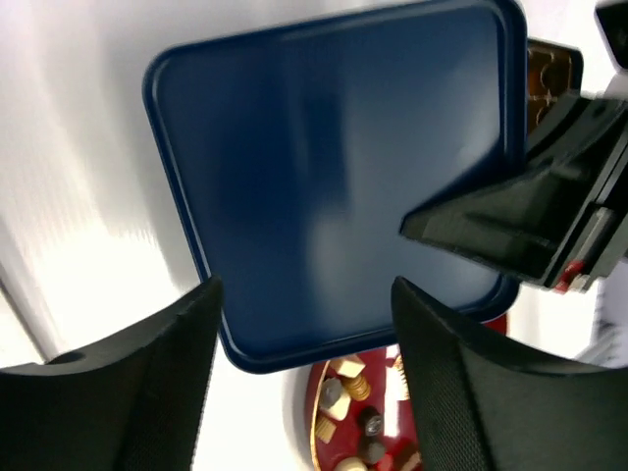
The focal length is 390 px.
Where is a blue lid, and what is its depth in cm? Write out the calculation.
Location: (304, 134)
Edge pixels: (182, 217), (523, 152)
Span in the image = √((523 − 182)² + (217 − 152)²) = 347 px
Actual span ≈ 19.4 cm
Depth = focal length × actual span ÷ span in the image = 390 × 19.4 ÷ 347 = 21.8 cm
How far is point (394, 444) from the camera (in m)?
0.440
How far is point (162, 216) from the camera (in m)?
0.263
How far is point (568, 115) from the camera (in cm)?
20.9
